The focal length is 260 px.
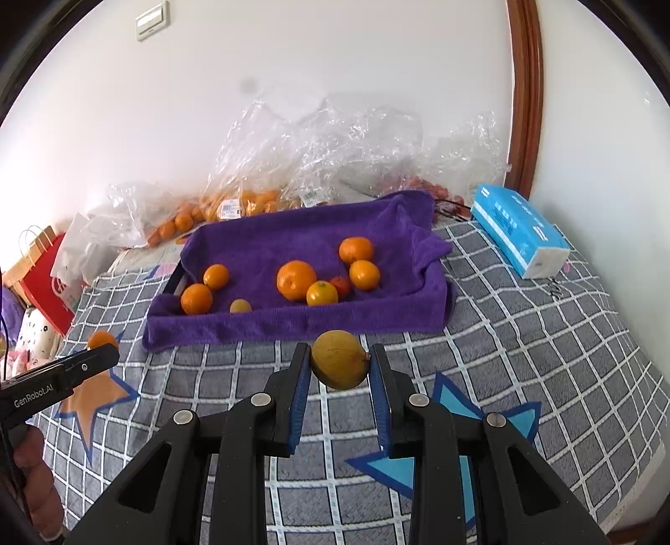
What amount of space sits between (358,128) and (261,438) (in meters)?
0.324

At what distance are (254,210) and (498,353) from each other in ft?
1.359

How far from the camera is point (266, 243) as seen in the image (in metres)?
0.374

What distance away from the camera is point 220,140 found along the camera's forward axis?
0.433 metres

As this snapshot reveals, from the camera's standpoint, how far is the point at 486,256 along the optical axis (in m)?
0.301

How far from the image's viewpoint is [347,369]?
0.338 feet

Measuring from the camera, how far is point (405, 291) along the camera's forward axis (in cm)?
27.4

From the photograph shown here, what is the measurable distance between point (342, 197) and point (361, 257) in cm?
15.2

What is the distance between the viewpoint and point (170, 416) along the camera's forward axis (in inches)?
7.25

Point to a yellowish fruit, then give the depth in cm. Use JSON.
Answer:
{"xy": [340, 359], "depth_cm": 10.3}

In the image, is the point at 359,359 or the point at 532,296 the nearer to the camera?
the point at 359,359

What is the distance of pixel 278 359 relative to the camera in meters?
0.236

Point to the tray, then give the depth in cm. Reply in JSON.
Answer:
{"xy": [293, 325], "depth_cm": 23.8}

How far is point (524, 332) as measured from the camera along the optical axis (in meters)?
0.217

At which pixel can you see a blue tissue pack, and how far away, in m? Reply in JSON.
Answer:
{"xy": [519, 231], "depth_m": 0.264}

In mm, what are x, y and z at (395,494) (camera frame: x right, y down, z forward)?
(38, 146, 134)

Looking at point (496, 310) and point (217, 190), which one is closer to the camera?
point (496, 310)

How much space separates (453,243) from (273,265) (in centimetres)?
25.1

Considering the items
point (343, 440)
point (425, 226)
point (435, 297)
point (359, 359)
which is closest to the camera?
point (359, 359)

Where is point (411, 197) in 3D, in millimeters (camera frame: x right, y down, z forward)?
(111, -139, 379)
